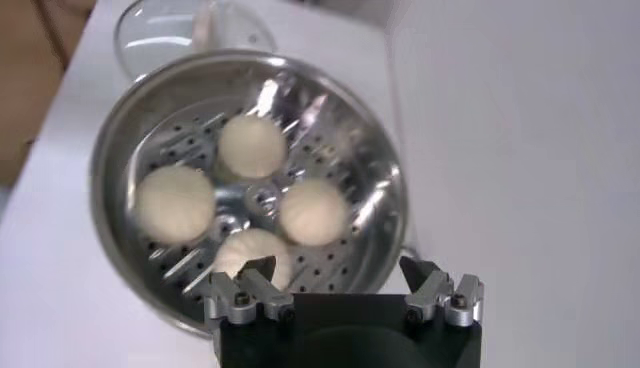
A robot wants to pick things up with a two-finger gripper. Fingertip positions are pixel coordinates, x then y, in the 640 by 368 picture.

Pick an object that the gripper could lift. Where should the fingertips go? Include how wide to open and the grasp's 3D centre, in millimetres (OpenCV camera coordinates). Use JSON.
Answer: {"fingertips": [[213, 139], [289, 160]], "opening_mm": 90, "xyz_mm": [-83, -44, 387]}

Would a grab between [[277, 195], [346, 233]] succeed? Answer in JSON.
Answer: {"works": true}

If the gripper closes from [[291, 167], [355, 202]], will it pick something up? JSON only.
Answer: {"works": false, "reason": "slips"}

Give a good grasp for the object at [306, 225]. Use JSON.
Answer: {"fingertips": [[281, 188], [341, 241]]}

